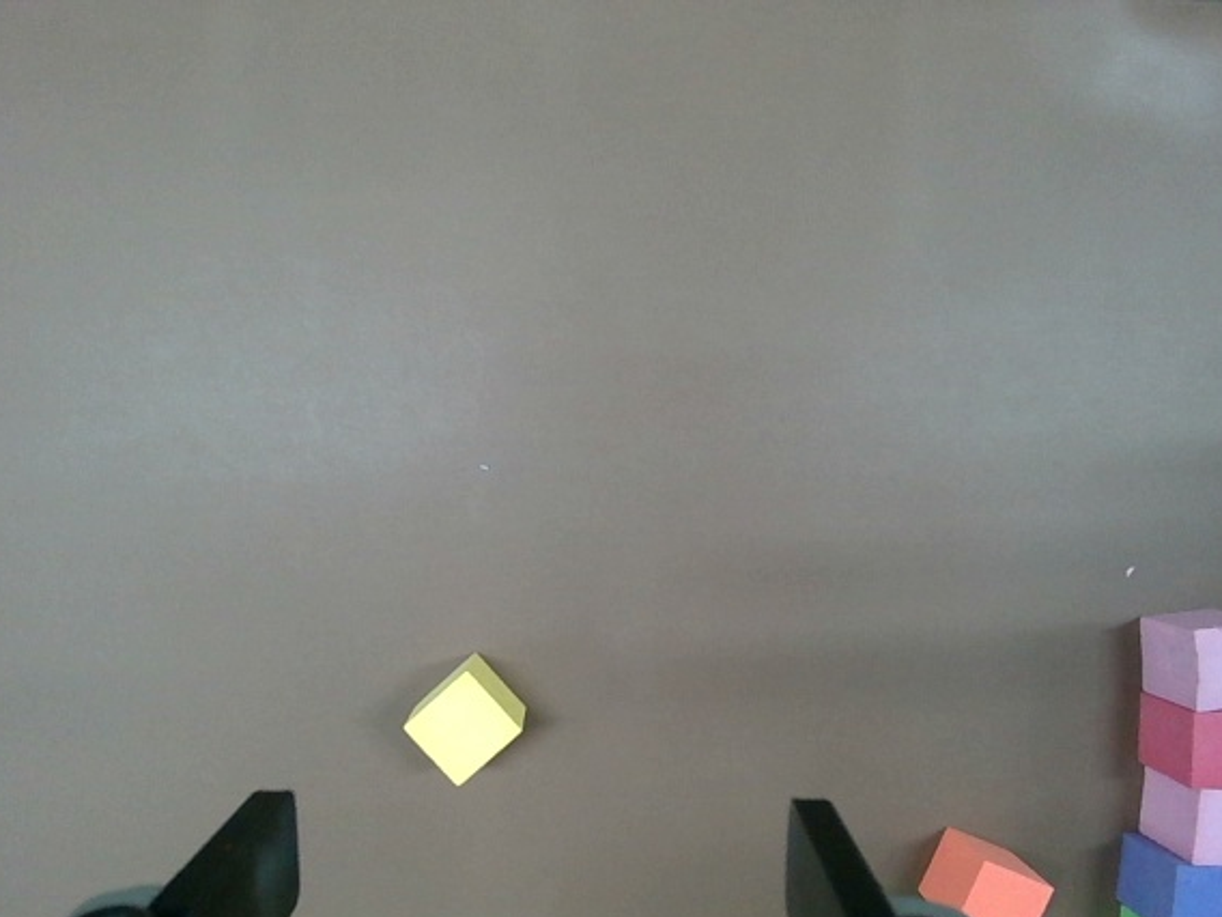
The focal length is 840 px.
Is the yellow block at <467, 720> wider than a width of 10 cm? Answer: No.
What should the robot do to move the yellow block at <467, 720> to where the orange block at <973, 877> is? Give the distances along the camera's left/right, up/down and forward/back. Answer: 38 cm to the right, 13 cm down, 2 cm forward.
Does the red block at <1218, 748> need moving right or left to be centred horizontally in the frame? Answer: Left.
In this image, would the yellow block at <467, 720> be right or left of the purple block at <1188, 903>? Answer: Left.
Image-space vertical direction needed to move the purple block at <1188, 903> onto the yellow block at <467, 720>: up or down? Answer: Up.
In screen terms, is the red block at <1218, 748> up or down from the purple block at <1188, 903>? Answer: Up.
